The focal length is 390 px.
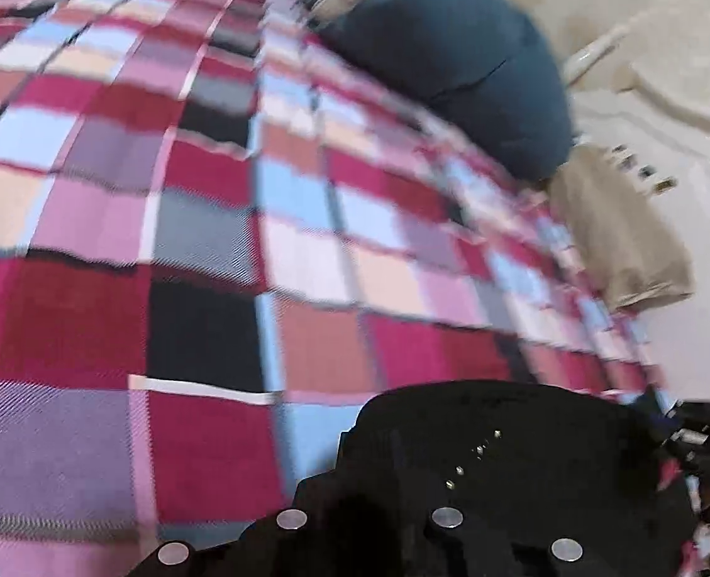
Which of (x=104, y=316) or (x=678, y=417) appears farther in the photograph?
(x=678, y=417)

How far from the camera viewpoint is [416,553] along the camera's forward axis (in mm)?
64

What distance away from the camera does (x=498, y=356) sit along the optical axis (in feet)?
1.069

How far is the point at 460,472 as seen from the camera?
15.1cm

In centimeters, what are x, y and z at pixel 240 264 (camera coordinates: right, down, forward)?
(-6.7, -1.5, 22.0)

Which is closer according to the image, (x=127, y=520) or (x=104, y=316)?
(x=127, y=520)

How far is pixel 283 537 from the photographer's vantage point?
0.070m

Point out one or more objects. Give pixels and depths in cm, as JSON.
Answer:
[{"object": "beige cloth", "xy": [618, 239], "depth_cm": 66.9}, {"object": "pants", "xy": [492, 447], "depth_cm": 16.9}]

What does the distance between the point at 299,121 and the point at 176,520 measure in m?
0.357

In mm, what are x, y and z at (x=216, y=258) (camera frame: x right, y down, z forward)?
(-80, -19, 212)

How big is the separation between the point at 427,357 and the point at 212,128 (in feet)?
0.817

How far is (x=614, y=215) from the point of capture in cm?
71.7

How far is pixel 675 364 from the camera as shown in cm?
70.1

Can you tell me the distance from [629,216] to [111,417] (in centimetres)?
97.7

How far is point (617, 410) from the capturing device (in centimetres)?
28.6

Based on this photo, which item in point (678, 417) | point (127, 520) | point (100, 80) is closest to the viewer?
point (127, 520)

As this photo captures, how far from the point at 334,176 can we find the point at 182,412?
9.74 inches

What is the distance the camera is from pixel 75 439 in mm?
116
